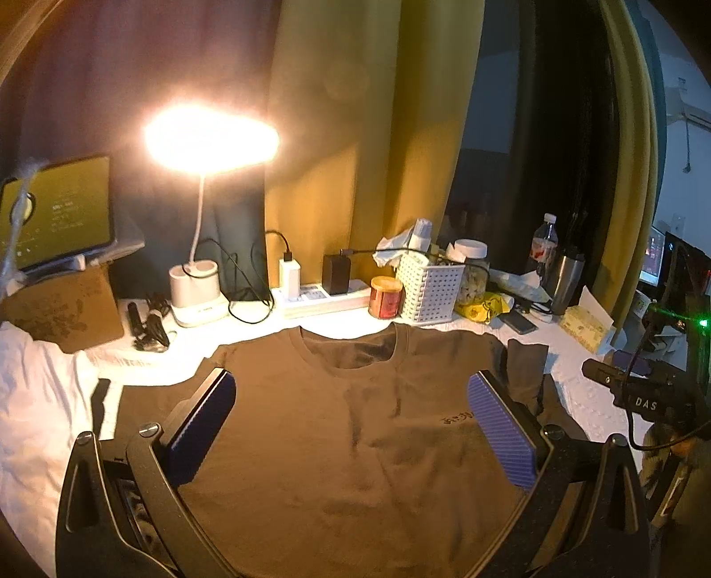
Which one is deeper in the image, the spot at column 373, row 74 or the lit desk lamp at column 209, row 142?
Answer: spot at column 373, row 74
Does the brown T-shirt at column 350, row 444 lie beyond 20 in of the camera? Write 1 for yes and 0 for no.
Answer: 0
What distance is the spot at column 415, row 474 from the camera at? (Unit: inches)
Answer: 8.7
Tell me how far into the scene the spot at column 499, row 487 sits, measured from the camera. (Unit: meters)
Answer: 0.197
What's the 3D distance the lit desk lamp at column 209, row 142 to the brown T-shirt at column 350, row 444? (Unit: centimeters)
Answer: 35.7
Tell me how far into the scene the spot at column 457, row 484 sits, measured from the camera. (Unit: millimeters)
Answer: 208
